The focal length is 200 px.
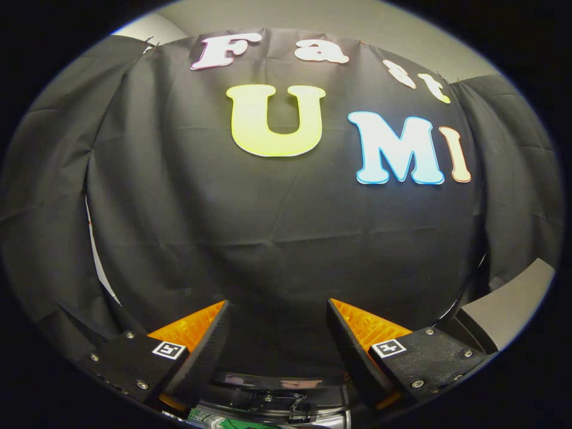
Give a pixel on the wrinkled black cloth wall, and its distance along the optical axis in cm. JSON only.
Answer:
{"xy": [277, 238], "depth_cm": 54.2}

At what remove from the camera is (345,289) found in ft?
1.86

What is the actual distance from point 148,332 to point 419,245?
41.23 inches

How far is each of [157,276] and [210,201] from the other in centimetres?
30.8

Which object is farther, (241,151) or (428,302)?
(428,302)

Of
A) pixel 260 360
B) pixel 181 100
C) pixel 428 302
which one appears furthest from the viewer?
pixel 428 302

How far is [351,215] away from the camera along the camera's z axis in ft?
1.86

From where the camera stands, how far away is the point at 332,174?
0.56 m

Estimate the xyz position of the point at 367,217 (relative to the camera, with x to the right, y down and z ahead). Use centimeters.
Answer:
(25.3, 0.8, 57.0)

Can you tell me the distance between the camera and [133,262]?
42.3cm

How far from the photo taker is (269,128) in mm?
546

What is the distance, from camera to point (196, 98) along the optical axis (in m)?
0.48

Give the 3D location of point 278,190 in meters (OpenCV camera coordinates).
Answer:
(-0.021, -0.076, 0.545)

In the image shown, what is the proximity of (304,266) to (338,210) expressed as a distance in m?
0.21

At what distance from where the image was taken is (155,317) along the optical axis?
1.455 ft

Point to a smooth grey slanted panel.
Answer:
[510,304]

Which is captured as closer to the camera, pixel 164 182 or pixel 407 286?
pixel 164 182

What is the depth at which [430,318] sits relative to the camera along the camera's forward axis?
59.9cm

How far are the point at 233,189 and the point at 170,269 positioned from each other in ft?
1.06
